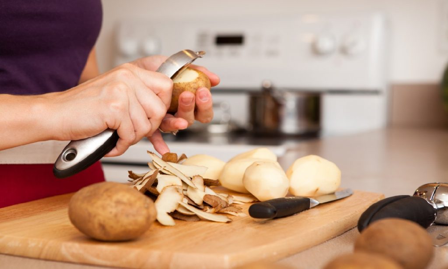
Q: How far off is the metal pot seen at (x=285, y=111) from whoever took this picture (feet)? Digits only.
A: 7.5
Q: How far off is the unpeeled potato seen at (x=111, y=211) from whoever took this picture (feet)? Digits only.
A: 2.6
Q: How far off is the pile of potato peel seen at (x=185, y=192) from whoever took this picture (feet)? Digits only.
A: 3.1
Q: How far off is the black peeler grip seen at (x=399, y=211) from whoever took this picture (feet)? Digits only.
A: 2.7
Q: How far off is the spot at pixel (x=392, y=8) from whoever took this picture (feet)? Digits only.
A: 8.2
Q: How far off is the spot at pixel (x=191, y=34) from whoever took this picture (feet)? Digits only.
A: 8.5
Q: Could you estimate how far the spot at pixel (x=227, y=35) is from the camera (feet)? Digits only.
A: 8.3
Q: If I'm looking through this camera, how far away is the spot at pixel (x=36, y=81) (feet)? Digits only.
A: 4.1
